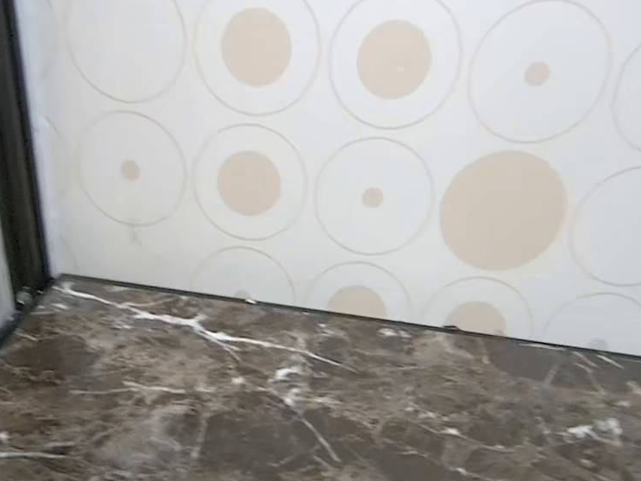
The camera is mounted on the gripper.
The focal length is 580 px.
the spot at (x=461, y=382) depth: 0.47 meters
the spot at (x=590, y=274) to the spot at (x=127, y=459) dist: 0.41 meters
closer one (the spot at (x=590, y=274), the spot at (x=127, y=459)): The spot at (x=127, y=459)
